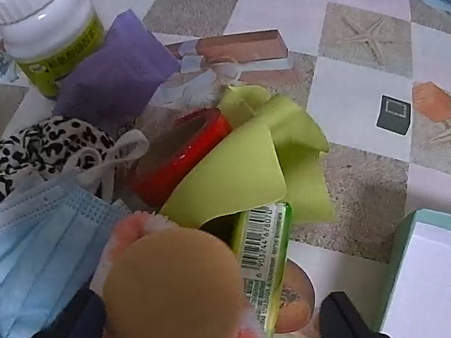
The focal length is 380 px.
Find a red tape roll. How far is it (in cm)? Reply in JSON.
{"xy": [183, 148], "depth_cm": 16.4}
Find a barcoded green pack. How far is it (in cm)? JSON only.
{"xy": [262, 253], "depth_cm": 13.9}
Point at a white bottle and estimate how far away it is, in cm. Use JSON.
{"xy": [46, 22], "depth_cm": 17.0}
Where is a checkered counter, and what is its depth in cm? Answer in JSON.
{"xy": [359, 51], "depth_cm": 22.6}
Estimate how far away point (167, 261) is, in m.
0.12
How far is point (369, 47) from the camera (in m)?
0.23
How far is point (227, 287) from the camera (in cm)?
11.3
